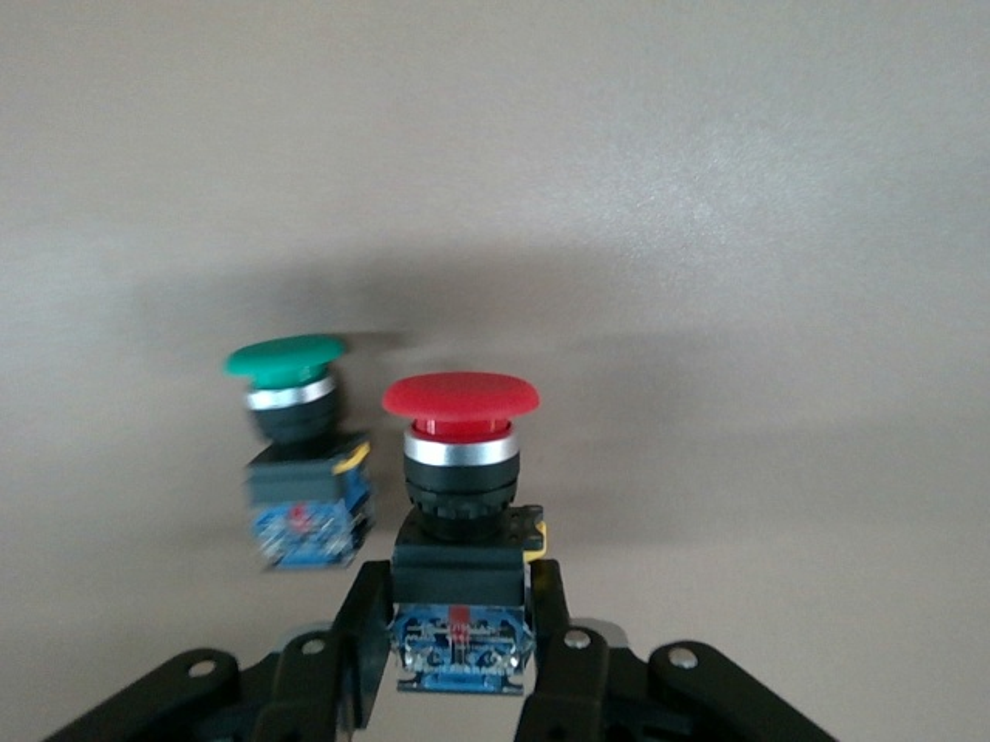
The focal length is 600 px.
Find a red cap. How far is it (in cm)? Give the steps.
Pixel: (455, 405)
Endpoints: (384, 406), (537, 406)
Span in pixels = 537 − 384 = 153 px
True span ≈ 3.8 cm
Distance = focal length × true span / span in pixels = 600 × 3.8 / 153 = 14.9 cm
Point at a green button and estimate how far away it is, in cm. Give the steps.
Pixel: (283, 362)
Endpoints: (228, 372), (342, 353)
Span in pixels = √((342 − 228)² + (372 − 353)²) = 116 px
True span ≈ 3.7 cm
Distance = focal length × true span / span in pixels = 600 × 3.7 / 116 = 19.1 cm
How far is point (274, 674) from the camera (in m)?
0.112
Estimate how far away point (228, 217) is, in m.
0.214
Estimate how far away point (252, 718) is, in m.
0.104
